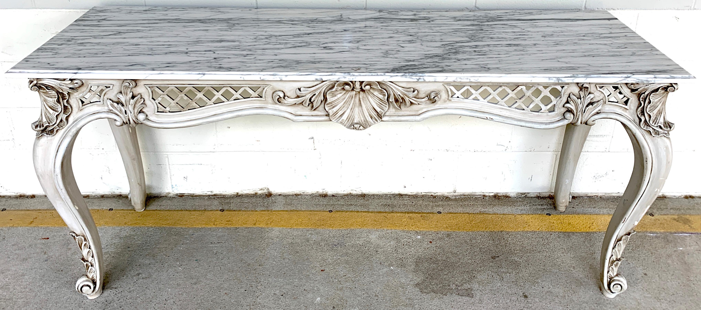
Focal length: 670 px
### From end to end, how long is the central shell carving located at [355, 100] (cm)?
From one end to the other, the central shell carving located at [355, 100] is roughly 43cm.

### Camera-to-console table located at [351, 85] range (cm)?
Measured from the camera, the console table located at [351, 85] is 172cm away.

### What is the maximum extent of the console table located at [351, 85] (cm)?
A ruler laid along the console table located at [351, 85] would read about 181cm.

